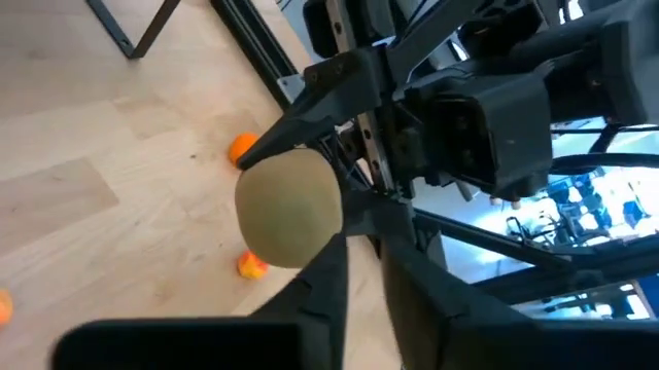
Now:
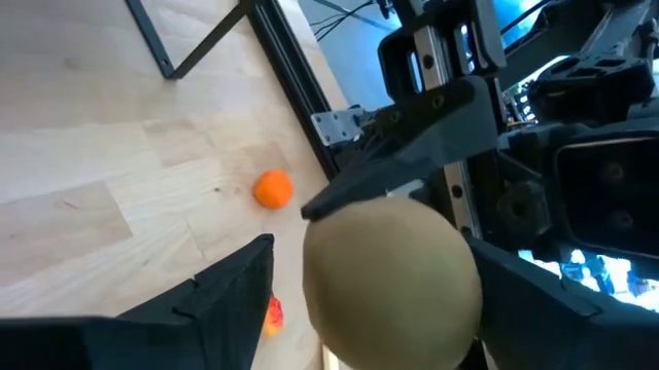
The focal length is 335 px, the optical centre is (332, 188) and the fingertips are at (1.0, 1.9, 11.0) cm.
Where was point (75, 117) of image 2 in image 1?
[48, 102]
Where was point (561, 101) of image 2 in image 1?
[485, 37]
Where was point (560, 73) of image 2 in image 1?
[480, 13]
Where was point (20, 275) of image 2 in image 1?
[25, 241]
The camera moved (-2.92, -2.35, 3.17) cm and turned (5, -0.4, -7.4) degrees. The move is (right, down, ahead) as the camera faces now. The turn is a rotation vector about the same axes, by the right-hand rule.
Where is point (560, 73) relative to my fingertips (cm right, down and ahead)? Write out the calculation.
Same point in image 1: (480, 13)
Lens distortion: small
With the camera's turn undone = (480, 13) rotated by (-5, 0.4, 7.4) degrees = (496, 68)
Disparity in x = 496 - 560 = -64 px
Pixels from centre = 496 - 332 = 164 px
Depth = (focal length * move right - pixels from centre * move ahead) / disparity = (335 * (-2.92) - 164 * 3.17) / (-64) = (-978.2 - 519.88) / (-64) = -1498.08 / (-64) = 23.4 cm
Right of the camera ≈ 16.2 cm
Down from the camera ≈ -8.2 cm
From the fingertips = (right, down, depth) - fingertips = (16.2, -8.2, 23.4) - (1.0, 1.9, 11.0) = (15.2, -10.1, 12.4) cm
Between the fingers? no
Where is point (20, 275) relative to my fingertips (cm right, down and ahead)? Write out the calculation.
Same point in image 1: (25, 241)
Lens distortion: small
With the camera's turn undone = (25, 241) rotated by (-5, 0.4, 7.4) degrees = (19, 230)
Disparity in y = 230 - 275 = -45 px
Pixels from centre = 230 - 188 = 42 px
Depth = (focal length * move down - pixels from centre * move ahead) / disparity = (335 * (-2.35) - 42 * 3.17) / (-45) = (-787.25 - 133.14) / (-45) = -920.39 / (-45) = 20.5 cm
Right of the camera ≈ -19.4 cm
Down from the camera ≈ 5.4 cm
From the fingertips = (right, down, depth) - fingertips = (-19.4, 5.4, 20.5) - (1.0, 1.9, 11.0) = (-20.4, 3.5, 9.5) cm
Between the fingers? no
